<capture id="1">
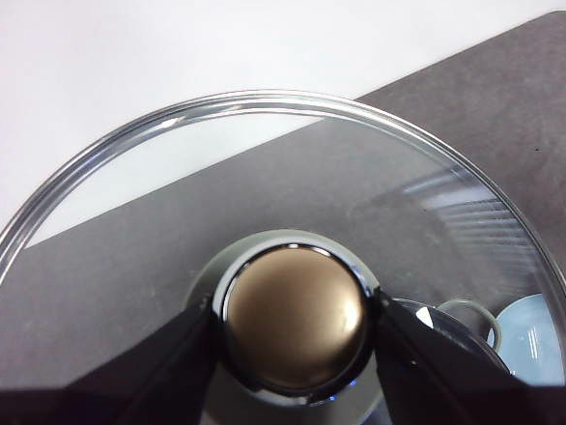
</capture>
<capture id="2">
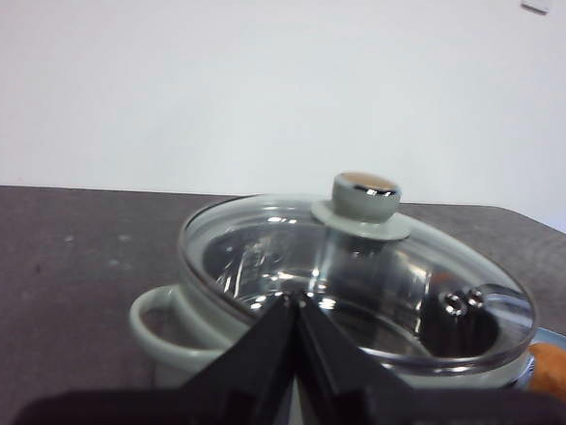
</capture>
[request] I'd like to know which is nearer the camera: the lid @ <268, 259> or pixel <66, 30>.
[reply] The lid @ <268, 259>.
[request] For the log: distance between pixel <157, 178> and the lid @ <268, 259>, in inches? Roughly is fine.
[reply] 19 inches.
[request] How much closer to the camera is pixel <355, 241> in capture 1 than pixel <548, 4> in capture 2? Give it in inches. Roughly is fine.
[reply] 11 inches.
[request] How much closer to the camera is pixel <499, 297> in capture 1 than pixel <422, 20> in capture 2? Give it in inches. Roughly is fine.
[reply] 11 inches.
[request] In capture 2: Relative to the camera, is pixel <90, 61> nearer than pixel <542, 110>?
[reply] Yep.
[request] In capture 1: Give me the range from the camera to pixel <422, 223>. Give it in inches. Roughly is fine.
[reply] 27 inches.
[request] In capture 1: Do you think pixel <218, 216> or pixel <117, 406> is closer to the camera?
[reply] Pixel <117, 406>.
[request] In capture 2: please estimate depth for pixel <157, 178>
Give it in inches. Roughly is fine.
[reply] 31 inches.
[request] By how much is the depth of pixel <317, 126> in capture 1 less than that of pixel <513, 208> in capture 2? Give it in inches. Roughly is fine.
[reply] 12 inches.
